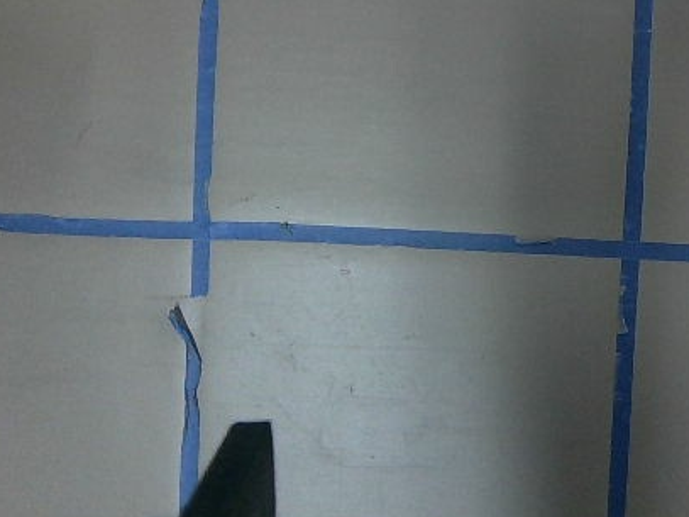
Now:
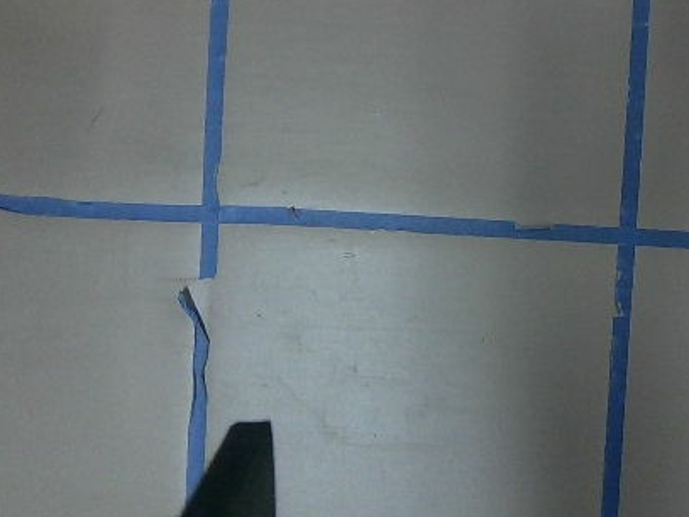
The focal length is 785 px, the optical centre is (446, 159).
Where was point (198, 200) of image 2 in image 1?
[189, 216]
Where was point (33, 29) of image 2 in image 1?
[17, 42]
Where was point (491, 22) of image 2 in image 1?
[489, 30]
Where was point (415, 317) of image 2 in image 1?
[413, 335]
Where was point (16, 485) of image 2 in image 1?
[4, 510]
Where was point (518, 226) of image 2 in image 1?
[518, 240]
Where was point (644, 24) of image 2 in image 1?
[646, 31]
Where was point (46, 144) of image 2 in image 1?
[32, 160]
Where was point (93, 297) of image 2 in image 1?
[82, 316]
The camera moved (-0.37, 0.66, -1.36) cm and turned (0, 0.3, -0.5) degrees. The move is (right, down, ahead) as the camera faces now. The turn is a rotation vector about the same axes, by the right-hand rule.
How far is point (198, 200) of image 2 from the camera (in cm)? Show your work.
Same point in image 1: (189, 216)
Lens distortion: small
With the camera's turn undone = (189, 216) rotated by (0, -0.3, 0.5) degrees = (184, 214)
Disparity in x = 184 − 198 = -14 px
Pixels from centre = 184 − 446 = -262 px
Depth = (focal length × move right − pixels from centre × move ahead) ÷ disparity = (785 × (-0.37) − (-262) × (-1.36)) ÷ (-14) = (-290.45 − 356.32) ÷ (-14) = -646.77 ÷ (-14) = 46.2 cm
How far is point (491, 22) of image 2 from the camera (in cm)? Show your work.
Same point in image 1: (489, 30)
Lens distortion: small
With the camera's turn undone = (489, 30) rotated by (0, -0.3, 0.5) degrees = (486, 30)
Disparity in y = 30 − 22 = 8 px, too small to triangulate
Depth ≈ 45.0 cm
